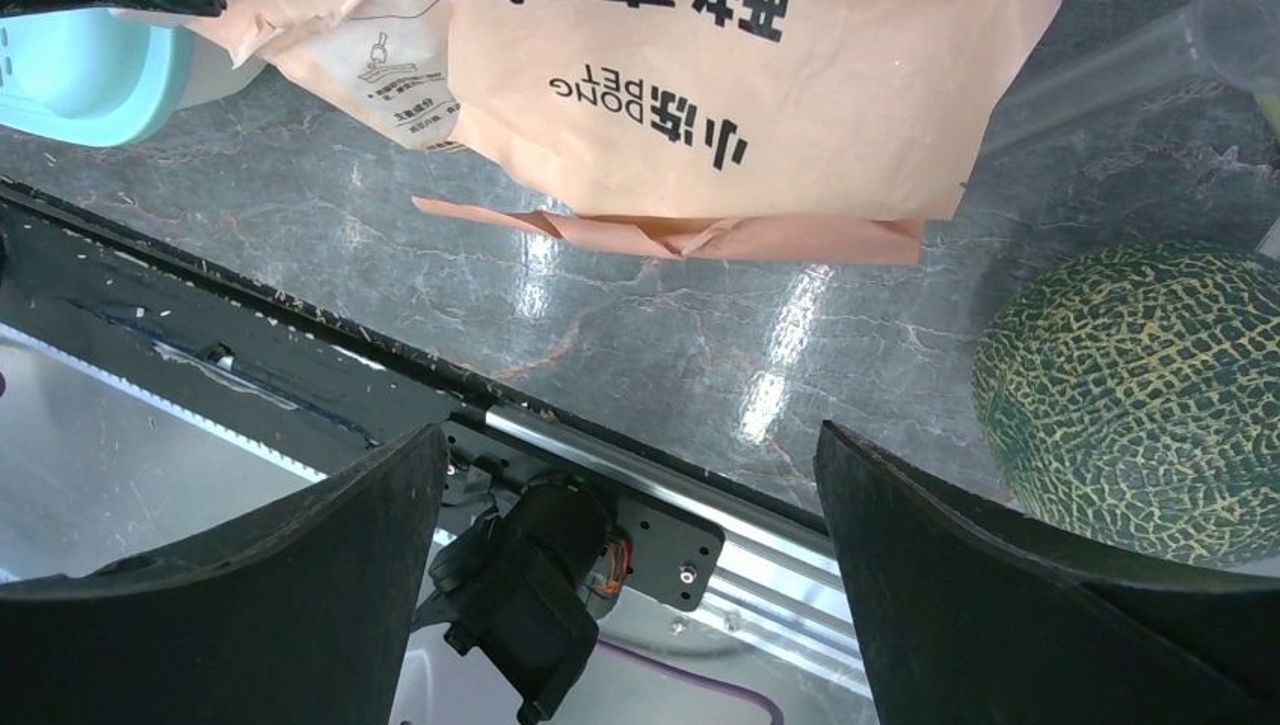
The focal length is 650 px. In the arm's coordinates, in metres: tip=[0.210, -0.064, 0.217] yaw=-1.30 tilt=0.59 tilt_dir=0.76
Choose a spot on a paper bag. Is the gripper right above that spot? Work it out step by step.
Paper bag: pixel (704, 109)
Where the gripper would land: (754, 257)
Gap right in the picture ≈ 0.005 m (as if seen from straight overhead; perspective puts the point's pixel left of the landing spot)
Gap up in the picture ≈ 0.071 m
Picture right, in the arm's axes = (cos(yaw), sin(yaw)) = (cos(-1.30), sin(-1.30)) = (0.267, -0.964)
Picture up, in the arm's axes = (-sin(yaw), cos(yaw)) = (0.964, 0.267)
Move = gap right · picture right + gap up · picture up = 0.005 · (0.267, -0.964) + 0.071 · (0.964, 0.267) = (0.070, 0.014) m
Target = tip + move = (0.210, -0.064) + (0.070, 0.014) = (0.280, -0.050) m
Length of the move = √(0.070² + 0.014²) = 0.071 m
Lined up (within 0.02 m)? 0.071 ≥ 0.02, so no
